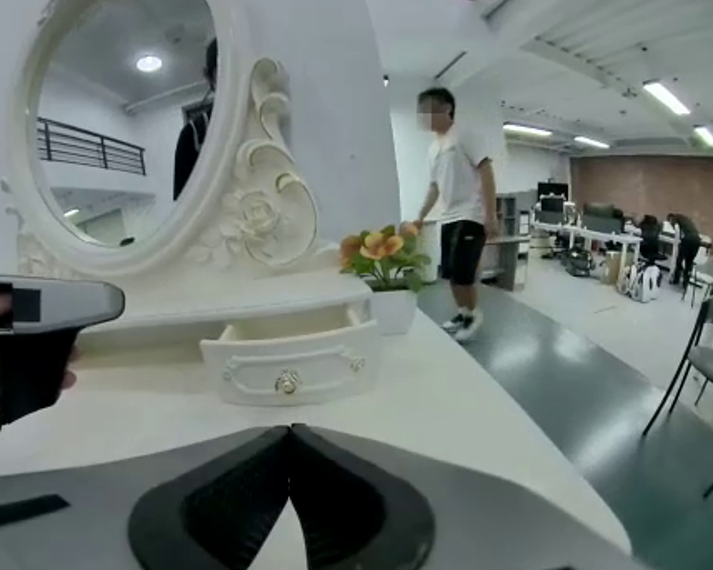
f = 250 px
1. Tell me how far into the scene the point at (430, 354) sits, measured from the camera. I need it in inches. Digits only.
12.2
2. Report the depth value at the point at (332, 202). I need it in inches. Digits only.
15.5
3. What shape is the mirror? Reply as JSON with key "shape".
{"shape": "oval"}
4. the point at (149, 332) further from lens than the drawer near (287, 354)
yes
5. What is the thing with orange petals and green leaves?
It is a small flower arrangement in a white pot.
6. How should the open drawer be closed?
Push its front gently inward.
